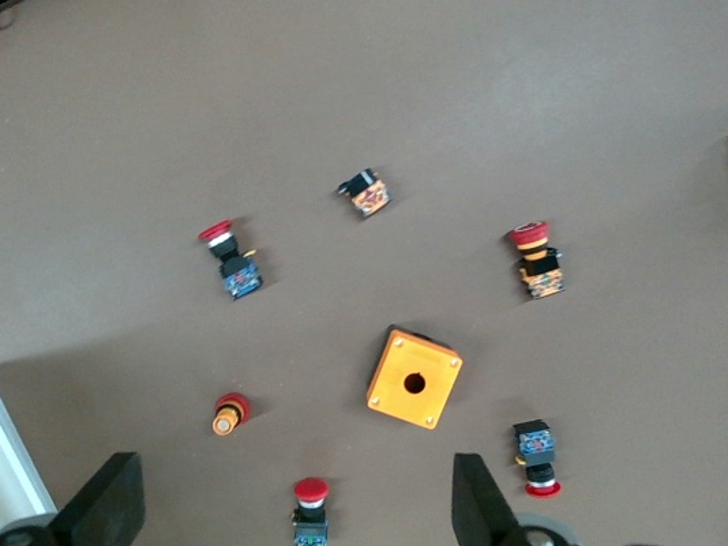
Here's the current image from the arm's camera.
Distance of point column 655, row 196 from the lens (m)?
Answer: ~0.567 m
Find a red-capped push-button and give the pixel.
Answer: column 312, row 512
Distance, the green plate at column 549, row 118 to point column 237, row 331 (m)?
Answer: Can't see any green plate
